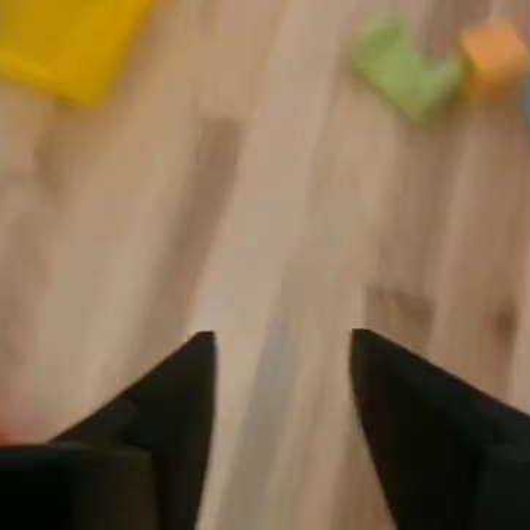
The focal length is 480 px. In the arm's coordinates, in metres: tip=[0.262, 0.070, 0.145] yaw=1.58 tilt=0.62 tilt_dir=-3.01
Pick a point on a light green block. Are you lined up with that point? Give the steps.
Light green block: at (418, 86)
Spot straight below the gripper: (283, 380)
Gap right in the image ≈ 0.080 m
Gap up in the image ≈ 0.161 m
Image right, in the arm's axes = (cos(yaw), sin(yaw)) = (cos(1.58), sin(1.58)) = (-0.009, 1.000)
Image up, in the arm's axes = (-sin(yaw), cos(yaw)) = (-1.000, -0.009)
Move = gap right * image right + gap up * image up = 0.080 * (-0.009, 1.000) + 0.161 * (-1.000, -0.009) = (-0.162, 0.079) m
Target = tip + move = (0.262, 0.070) + (-0.162, 0.079) = (0.100, 0.149) m
Distance to move = sqrt((-0.162)^2 + 0.079^2) = 0.180 m
Lined up (within 0.02 m)? 0.180 >= 0.02, so no
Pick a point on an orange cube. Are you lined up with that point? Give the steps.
Orange cube: at (496, 56)
Spot straight below the gripper: (283, 380)
Gap right in the image ≈ 0.124 m
Gap up in the image ≈ 0.174 m
Image right, in the arm's axes = (cos(yaw), sin(yaw)) = (cos(1.58), sin(1.58)) = (-0.009, 1.000)
Image up, in the arm's axes = (-sin(yaw), cos(yaw)) = (-1.000, -0.009)
Move = gap right * image right + gap up * image up = 0.124 * (-0.009, 1.000) + 0.174 * (-1.000, -0.009) = (-0.175, 0.122) m
Target = tip + move = (0.262, 0.070) + (-0.175, 0.122) = (0.087, 0.192) m
Distance to move = sqrt((-0.175)^2 + 0.122^2) = 0.213 m
Lined up (within 0.02 m)? 0.213 >= 0.02, so no
